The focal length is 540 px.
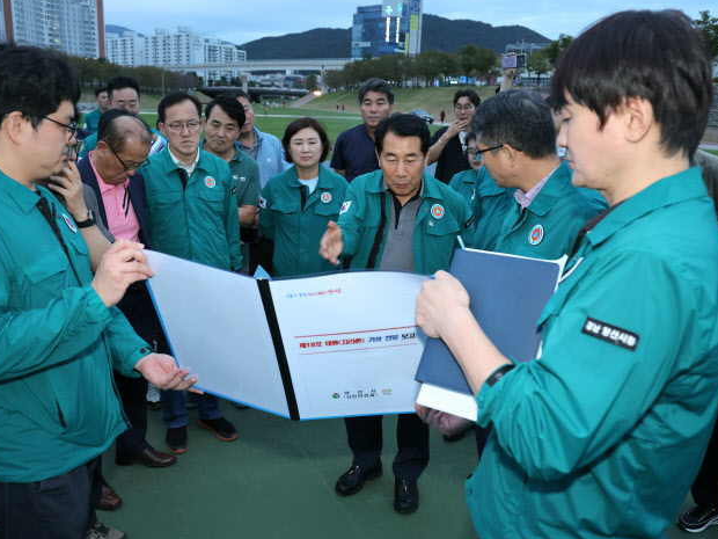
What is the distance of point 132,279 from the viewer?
4.72ft

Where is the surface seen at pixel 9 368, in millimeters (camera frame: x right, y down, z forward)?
(-859, 242, 1280)

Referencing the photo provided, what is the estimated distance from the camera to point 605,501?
1.04m

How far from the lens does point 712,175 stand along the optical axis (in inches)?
168

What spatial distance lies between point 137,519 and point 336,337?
63.1 inches

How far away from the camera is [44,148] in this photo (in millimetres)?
1436

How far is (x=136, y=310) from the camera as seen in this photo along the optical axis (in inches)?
117

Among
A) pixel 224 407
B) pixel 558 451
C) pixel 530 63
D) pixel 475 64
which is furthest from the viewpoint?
pixel 475 64

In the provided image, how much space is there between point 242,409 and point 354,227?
1.70m

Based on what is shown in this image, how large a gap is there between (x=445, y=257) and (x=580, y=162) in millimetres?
1779

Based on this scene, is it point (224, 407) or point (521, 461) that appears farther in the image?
point (224, 407)

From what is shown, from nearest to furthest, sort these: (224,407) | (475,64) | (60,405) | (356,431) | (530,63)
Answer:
1. (60,405)
2. (356,431)
3. (224,407)
4. (530,63)
5. (475,64)

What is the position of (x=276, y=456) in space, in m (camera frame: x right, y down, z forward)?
(-0.49, 1.09, 3.13)

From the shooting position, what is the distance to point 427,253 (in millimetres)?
2746

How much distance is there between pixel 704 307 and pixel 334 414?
1424mm

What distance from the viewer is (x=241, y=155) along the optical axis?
4111 millimetres

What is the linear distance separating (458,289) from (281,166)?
14.0ft

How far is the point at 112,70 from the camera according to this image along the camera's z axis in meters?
67.2

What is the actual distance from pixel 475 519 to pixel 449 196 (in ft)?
5.94

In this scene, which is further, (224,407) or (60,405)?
(224,407)

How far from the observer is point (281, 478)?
2.93 meters

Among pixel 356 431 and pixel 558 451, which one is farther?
pixel 356 431

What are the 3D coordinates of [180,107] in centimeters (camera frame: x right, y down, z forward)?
(-117, -106, 343)
